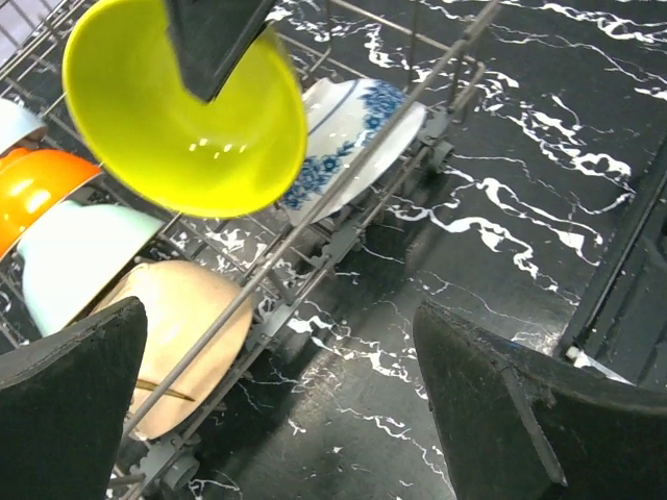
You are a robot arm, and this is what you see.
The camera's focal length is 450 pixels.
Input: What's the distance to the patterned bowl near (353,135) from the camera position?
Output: About 26.1 cm
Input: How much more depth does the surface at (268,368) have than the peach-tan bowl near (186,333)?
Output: About 12.8 cm
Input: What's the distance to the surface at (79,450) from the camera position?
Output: About 9.5 cm
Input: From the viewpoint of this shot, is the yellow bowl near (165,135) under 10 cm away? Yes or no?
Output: No
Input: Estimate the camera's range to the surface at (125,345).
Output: About 12.3 cm
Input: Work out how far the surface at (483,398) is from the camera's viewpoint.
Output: About 10.1 cm
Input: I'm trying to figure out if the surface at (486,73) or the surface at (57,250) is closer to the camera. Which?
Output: The surface at (57,250)
